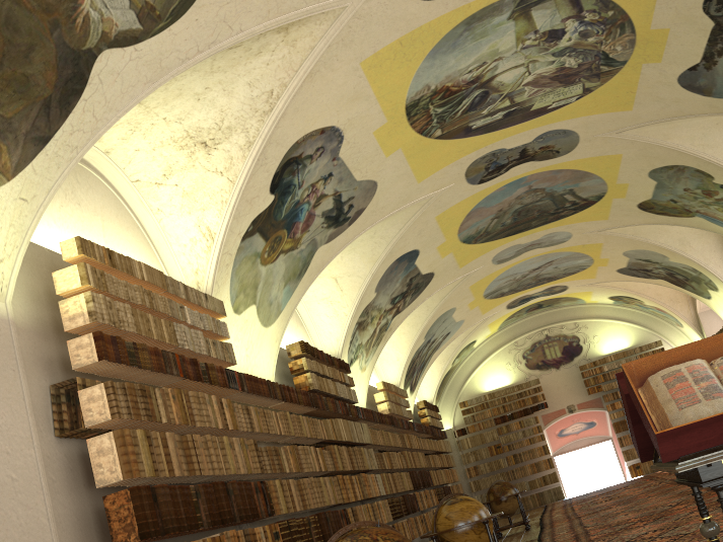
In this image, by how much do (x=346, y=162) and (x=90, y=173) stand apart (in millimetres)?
4448

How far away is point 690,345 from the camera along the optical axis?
6.38 metres

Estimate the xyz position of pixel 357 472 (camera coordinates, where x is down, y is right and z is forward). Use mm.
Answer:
(4139, -80, 18336)

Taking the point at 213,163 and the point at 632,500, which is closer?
the point at 213,163

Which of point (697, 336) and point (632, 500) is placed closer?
point (632, 500)

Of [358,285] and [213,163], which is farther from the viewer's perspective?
[358,285]

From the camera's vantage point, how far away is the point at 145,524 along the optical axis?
8.08 m

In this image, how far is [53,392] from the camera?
864 cm

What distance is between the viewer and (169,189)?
12205 millimetres

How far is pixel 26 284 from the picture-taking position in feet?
29.2

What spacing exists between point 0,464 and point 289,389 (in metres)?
7.33

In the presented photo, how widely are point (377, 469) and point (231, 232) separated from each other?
28.0 feet

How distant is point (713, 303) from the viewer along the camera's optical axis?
1143 inches

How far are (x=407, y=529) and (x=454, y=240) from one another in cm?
698

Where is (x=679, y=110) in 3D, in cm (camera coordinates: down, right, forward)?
(-298, 591, 1654)

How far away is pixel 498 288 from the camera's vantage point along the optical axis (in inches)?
1165

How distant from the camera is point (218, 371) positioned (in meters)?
11.5

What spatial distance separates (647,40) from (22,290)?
1001 centimetres

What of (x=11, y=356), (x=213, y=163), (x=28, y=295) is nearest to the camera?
(x=11, y=356)

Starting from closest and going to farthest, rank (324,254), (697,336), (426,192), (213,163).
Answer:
1. (213,163)
2. (324,254)
3. (426,192)
4. (697,336)

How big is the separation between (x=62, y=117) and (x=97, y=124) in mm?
537

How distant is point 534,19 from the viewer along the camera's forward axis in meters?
13.0

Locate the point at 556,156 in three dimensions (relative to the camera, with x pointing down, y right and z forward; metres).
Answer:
(-2.41, 4.10, 18.83)
